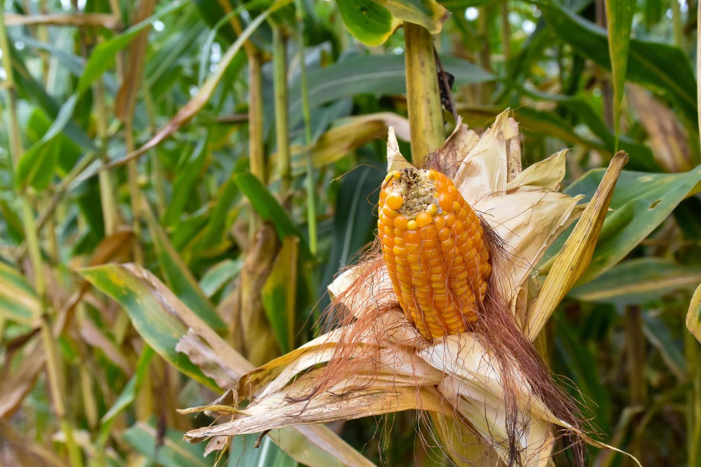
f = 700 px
Measure the width of the corn cob at (432, 250) from the image.
0.047 m
Tell me how far into the scene the corn cob at (432, 250) sits, measured from the camera.
0.320 m
